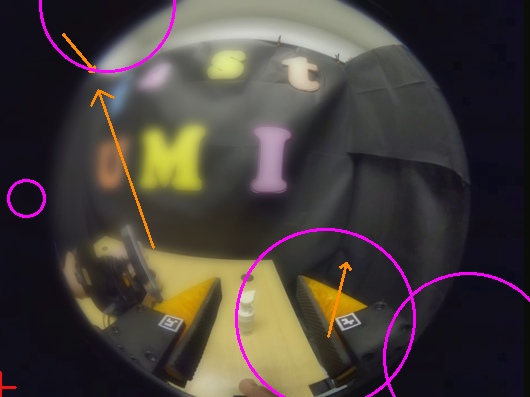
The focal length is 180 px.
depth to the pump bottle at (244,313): 34.0 centimeters
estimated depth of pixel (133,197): 70.7 centimeters
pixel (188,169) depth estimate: 72.8 centimeters
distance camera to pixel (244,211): 79.8 centimeters
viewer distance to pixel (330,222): 88.4 centimeters
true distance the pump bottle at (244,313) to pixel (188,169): 65.7 centimeters
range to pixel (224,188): 75.9 centimeters
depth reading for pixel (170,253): 78.3 centimeters
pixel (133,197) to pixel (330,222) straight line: 99.7 centimeters
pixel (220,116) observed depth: 70.4 centimeters
